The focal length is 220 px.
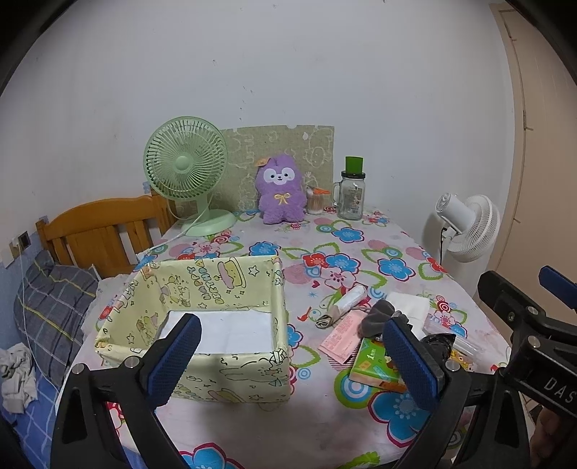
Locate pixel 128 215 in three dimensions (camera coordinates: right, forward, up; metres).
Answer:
(-0.622, 0.676, 0.139)

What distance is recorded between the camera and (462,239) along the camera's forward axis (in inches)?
26.32

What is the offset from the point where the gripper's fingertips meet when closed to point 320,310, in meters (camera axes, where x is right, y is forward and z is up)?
(0.048, 0.209, -0.056)

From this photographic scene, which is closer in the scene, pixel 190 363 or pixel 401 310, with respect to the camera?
pixel 190 363

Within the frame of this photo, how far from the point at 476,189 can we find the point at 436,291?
875 millimetres

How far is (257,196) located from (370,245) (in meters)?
0.43

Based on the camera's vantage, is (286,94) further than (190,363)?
Yes

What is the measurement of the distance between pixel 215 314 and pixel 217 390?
0.496 ft

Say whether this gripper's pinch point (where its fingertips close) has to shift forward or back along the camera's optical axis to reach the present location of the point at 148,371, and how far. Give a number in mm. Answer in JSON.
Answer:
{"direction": "back", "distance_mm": 71}

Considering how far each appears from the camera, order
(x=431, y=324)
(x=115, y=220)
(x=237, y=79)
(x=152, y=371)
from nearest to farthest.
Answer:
(x=152, y=371) < (x=431, y=324) < (x=237, y=79) < (x=115, y=220)

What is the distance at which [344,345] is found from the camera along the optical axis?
10.59 inches

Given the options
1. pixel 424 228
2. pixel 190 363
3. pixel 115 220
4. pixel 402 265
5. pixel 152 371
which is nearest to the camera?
pixel 152 371

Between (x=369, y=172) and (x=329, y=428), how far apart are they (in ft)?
2.55

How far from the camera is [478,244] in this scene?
1.917 feet

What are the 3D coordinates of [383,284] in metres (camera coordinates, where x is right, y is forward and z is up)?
(0.172, 0.386, -0.061)

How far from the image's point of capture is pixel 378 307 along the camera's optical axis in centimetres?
26.8

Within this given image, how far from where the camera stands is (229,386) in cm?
17.5

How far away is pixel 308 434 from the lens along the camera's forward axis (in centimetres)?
17.1

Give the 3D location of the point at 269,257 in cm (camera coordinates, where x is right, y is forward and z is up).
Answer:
(-2.8, 28.9, -0.7)

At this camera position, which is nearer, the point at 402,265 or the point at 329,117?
the point at 402,265

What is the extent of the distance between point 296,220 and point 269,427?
546 millimetres

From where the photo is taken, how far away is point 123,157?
0.60 meters

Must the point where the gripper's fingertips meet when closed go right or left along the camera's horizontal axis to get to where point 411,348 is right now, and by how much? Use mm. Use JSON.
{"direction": "right", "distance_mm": 51}

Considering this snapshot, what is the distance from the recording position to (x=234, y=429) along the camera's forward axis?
174 mm

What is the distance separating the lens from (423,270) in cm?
41.9

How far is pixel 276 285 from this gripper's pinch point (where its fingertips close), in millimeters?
109

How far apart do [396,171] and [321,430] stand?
0.84 m
